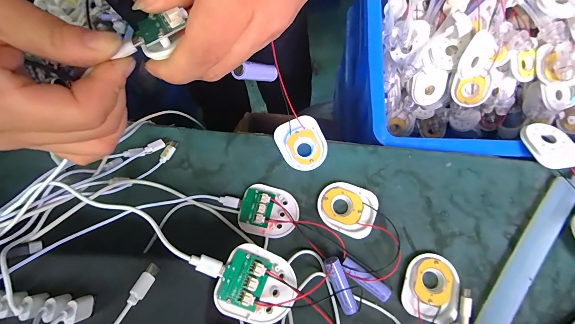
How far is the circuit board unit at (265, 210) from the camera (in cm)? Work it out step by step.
Opposite edges: (238, 213), (299, 213)
True span ≈ 6.1 cm
Span in pixels = 299 - 238 = 61 px
Focal length ≈ 290 px
Depth = focal length × true span / span in pixels = 290 × 6.1 / 61 = 29.0 cm
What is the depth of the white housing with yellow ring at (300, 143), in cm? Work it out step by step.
Opposite edges: (290, 120), (314, 169)
True span ≈ 5.8 cm
Span in pixels = √((314 - 290)² + (169 - 120)²) = 55 px
Depth = focal length × true span / span in pixels = 290 × 5.8 / 55 = 30.6 cm
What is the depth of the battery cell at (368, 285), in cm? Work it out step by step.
Opposite edges: (342, 262), (389, 298)
True span ≈ 5.4 cm
Span in pixels = √((389 - 342)² + (298 - 262)²) = 59 px
Depth = focal length × true span / span in pixels = 290 × 5.4 / 59 = 26.5 cm
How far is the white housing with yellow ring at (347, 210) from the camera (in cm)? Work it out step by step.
Opposite edges: (317, 199), (374, 219)
True span ≈ 6.1 cm
Span in pixels = √((374 - 317)² + (219 - 199)²) = 60 px
Depth = focal length × true span / span in pixels = 290 × 6.1 / 60 = 29.5 cm
